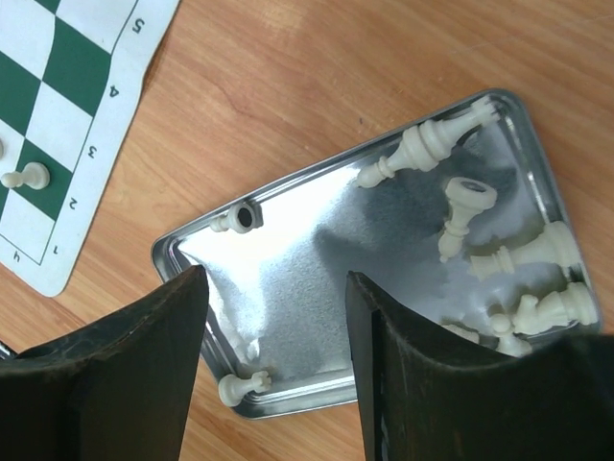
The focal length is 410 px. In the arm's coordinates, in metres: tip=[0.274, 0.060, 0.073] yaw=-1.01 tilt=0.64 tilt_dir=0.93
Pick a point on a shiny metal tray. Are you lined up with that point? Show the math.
Shiny metal tray: at (342, 228)
Spot straight below the gripper: (312, 230)
Error right in the image ≈ 0.015 m
Error up in the image ≈ 0.003 m
Image right, in the arm's axes = (cos(yaw), sin(yaw)) = (cos(-1.01), sin(-1.01)) = (0.532, -0.847)
Image up, in the arm's axes = (-sin(yaw), cos(yaw)) = (0.847, 0.532)
Move = error right × image right + error up × image up = 0.015 × (0.532, -0.847) + 0.003 × (0.847, 0.532) = (0.011, -0.011) m
New position = tip + move = (0.274, 0.060) + (0.011, -0.011) = (0.285, 0.049) m
Length of the move = √(0.011² + (-0.011)²) = 0.016 m
Lined up (within 0.02 m)? 0.016 < 0.02, so yes
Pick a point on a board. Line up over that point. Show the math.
Board: at (34, 62)
Spot straight below the gripper: (312, 230)
Error right in the image ≈ -0.156 m
Error up in the image ≈ 0.084 m
Image right, in the arm's axes = (cos(yaw), sin(yaw)) = (cos(-1.01), sin(-1.01)) = (0.532, -0.847)
Image up, in the arm's axes = (-sin(yaw), cos(yaw)) = (0.847, 0.532)
Move = error right × image right + error up × image up = -0.156 × (0.532, -0.847) + 0.084 × (0.847, 0.532) = (-0.012, 0.177) m
New position = tip + move = (0.274, 0.060) + (-0.012, 0.177) = (0.262, 0.237) m
Length of the move = √((-0.012)² + 0.177²) = 0.177 m
Lined up already (within 0.02 m)? 0.177 ≥ 0.02, so no
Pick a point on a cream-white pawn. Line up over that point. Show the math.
Cream-white pawn: at (34, 177)
Spot straight below the gripper: (312, 230)
Error right in the image ≈ -0.167 m
Error up in the image ≈ 0.021 m
Image right, in the arm's axes = (cos(yaw), sin(yaw)) = (cos(-1.01), sin(-1.01)) = (0.532, -0.847)
Image up, in the arm's axes = (-sin(yaw), cos(yaw)) = (0.847, 0.532)
Move = error right × image right + error up × image up = -0.167 × (0.532, -0.847) + 0.021 × (0.847, 0.532) = (-0.071, 0.153) m
New position = tip + move = (0.274, 0.060) + (-0.071, 0.153) = (0.203, 0.213) m
Length of the move = √((-0.071)² + 0.153²) = 0.169 m
Lined up already (within 0.02 m)? 0.169 ≥ 0.02, so no
